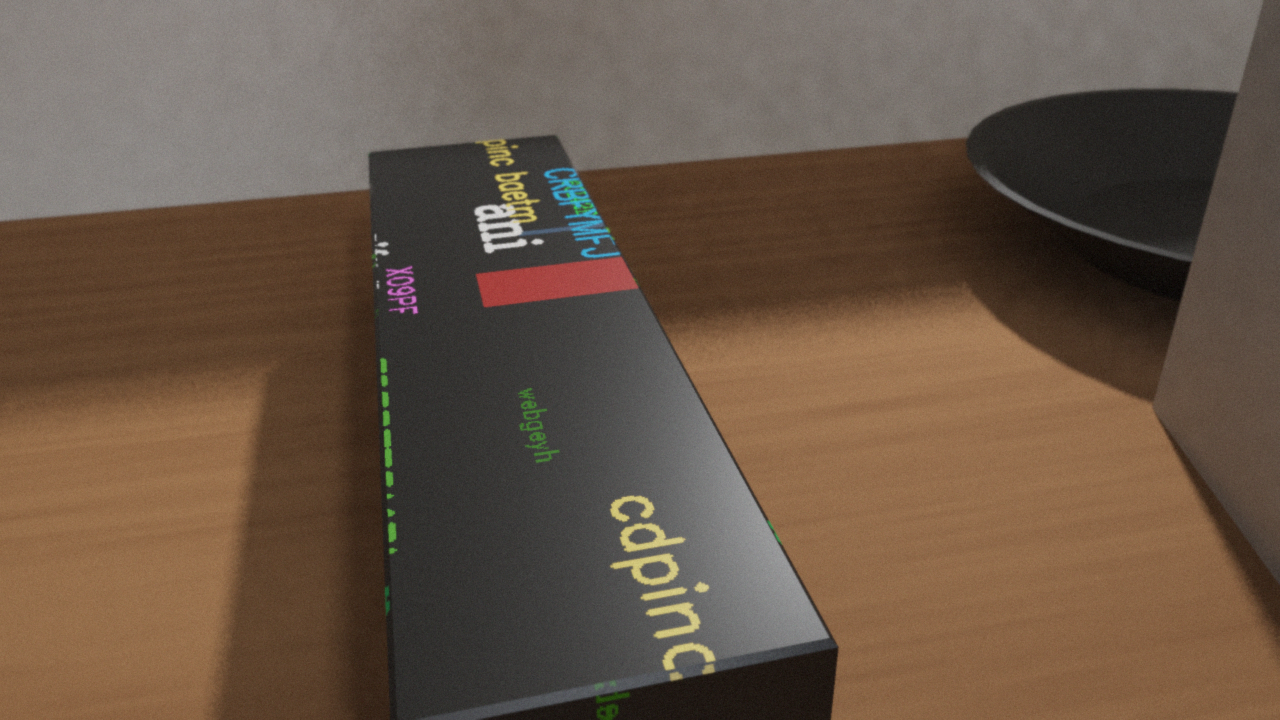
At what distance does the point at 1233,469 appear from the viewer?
0.612 ft

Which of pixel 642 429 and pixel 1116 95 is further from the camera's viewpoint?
pixel 1116 95

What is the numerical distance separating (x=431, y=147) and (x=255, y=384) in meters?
0.071

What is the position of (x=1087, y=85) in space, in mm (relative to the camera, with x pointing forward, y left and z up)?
(439, -190, 116)

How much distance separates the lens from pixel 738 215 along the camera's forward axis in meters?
0.315

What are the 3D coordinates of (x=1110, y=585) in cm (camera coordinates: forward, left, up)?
(17.3, -7.9, -3.8)

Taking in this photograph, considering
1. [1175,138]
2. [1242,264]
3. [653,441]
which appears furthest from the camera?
[1175,138]

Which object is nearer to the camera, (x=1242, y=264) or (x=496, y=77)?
(x=1242, y=264)

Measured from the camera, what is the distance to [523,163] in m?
0.244

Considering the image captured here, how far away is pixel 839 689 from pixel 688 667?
55 millimetres

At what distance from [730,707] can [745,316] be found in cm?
15.5

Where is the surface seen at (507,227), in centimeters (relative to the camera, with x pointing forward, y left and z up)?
(21.1, 2.7, 2.7)

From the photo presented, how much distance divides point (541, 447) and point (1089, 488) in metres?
0.112

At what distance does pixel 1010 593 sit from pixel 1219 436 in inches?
2.19

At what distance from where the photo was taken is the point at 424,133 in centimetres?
39.3

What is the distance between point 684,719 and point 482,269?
105 mm

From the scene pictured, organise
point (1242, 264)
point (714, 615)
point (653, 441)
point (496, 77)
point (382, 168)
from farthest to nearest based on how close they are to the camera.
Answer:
point (496, 77), point (382, 168), point (1242, 264), point (653, 441), point (714, 615)

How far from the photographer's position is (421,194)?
8.97 inches

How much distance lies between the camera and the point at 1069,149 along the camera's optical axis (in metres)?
0.324

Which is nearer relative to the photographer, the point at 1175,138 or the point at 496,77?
the point at 1175,138

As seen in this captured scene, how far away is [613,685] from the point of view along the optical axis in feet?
0.349

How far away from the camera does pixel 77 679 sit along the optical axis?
159 millimetres

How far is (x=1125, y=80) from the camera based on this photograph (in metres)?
0.441
